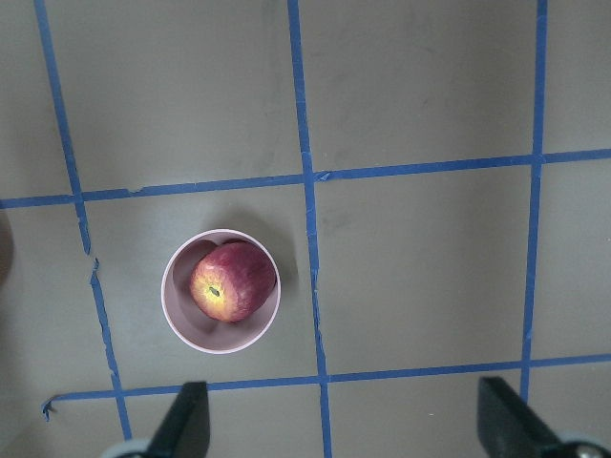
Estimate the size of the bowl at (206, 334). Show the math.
Actual size ≈ 13.0 cm
Edge pixels: (221, 229), (221, 353)
Size in pixels = 353 - 229 = 124 px
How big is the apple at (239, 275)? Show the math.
Actual size ≈ 8.4 cm
Edge pixels: (200, 307), (265, 254)
Size in pixels = √((265 - 200)² + (307 - 254)²) = 84 px
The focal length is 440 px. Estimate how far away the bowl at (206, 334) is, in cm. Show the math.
Depth = focal length × actual size / size in pixels = 440 × 13.0 / 124 = 46.1 cm
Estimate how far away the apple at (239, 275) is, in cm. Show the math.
Depth = focal length × actual size / size in pixels = 440 × 8.4 / 84 = 44.0 cm
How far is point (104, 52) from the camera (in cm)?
42.9
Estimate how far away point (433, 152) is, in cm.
45.3
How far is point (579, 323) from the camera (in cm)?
50.2
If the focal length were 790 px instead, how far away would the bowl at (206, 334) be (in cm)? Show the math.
Depth = focal length × actual size / size in pixels = 790 × 13.0 / 124 = 82.8 cm
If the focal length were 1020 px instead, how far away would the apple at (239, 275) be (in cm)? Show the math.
Depth = focal length × actual size / size in pixels = 1020 × 8.4 / 84 = 102.0 cm
